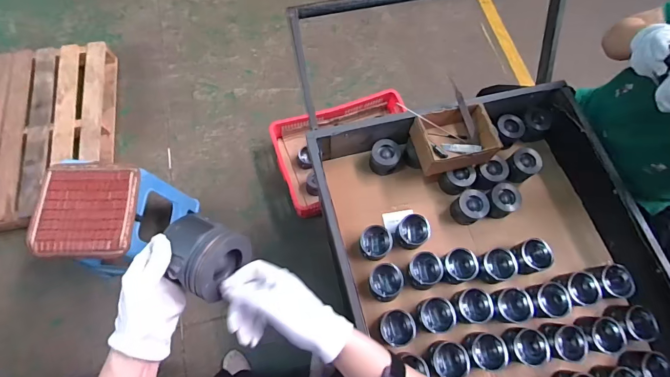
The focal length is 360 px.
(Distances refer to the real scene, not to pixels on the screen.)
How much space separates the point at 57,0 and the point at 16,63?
54.0 cm

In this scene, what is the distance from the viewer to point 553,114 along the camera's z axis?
104.9cm

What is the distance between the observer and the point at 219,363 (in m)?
1.327

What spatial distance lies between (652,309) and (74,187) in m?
1.591

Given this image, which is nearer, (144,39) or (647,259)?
(647,259)

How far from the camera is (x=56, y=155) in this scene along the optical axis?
58.95 inches

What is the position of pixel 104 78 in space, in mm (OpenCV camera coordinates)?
(-1060, -506, 1653)

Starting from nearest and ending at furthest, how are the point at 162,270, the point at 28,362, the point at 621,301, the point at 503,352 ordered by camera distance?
the point at 162,270 < the point at 503,352 < the point at 621,301 < the point at 28,362

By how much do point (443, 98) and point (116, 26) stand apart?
5.670ft

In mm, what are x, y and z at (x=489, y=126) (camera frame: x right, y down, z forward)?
(411, -166, 958)

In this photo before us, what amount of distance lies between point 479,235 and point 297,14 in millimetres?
758

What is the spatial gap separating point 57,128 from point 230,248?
1572mm

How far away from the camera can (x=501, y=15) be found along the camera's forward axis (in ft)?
6.424

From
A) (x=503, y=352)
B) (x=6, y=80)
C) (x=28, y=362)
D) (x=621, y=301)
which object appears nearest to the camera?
(x=503, y=352)

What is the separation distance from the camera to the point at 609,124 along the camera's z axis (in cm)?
93.3

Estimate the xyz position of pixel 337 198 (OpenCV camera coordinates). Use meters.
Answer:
(0.008, 0.029, 1.095)

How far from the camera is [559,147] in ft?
3.482

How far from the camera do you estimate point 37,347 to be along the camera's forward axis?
53.21 inches

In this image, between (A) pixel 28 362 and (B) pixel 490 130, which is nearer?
(B) pixel 490 130

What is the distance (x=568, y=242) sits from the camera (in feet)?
3.343

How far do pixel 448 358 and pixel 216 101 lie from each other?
4.874ft

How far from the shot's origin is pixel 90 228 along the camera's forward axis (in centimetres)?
107.0

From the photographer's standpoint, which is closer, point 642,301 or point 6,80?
point 642,301
